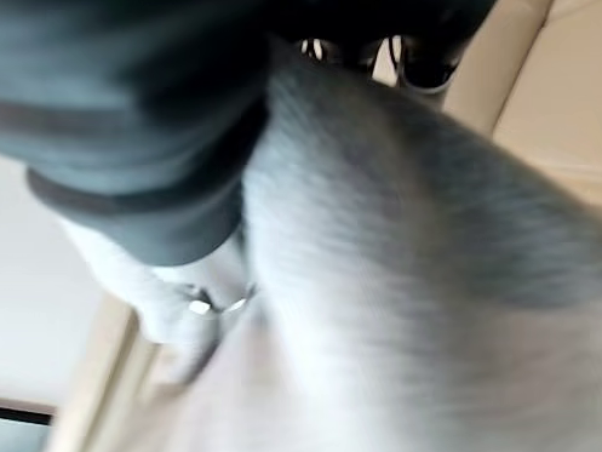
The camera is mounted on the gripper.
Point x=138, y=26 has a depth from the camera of 1.8 in.
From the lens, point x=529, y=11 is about 21.6 in away.
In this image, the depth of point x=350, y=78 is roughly 3.1 in.
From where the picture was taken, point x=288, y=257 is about 2.9 in away.
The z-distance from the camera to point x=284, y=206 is 2.9 in.
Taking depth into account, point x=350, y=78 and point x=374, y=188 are 0.9 in apart.
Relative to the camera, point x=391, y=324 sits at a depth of 2.9 in.
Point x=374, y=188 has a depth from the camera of 3.0 in.
